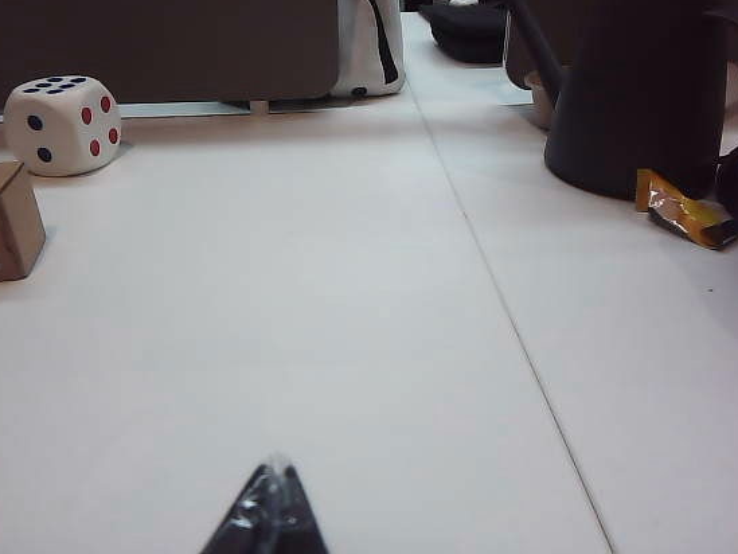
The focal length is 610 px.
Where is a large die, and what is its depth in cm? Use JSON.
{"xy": [61, 120], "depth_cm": 57.6}
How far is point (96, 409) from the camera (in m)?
0.325
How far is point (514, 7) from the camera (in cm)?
64.3
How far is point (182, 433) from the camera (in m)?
0.309
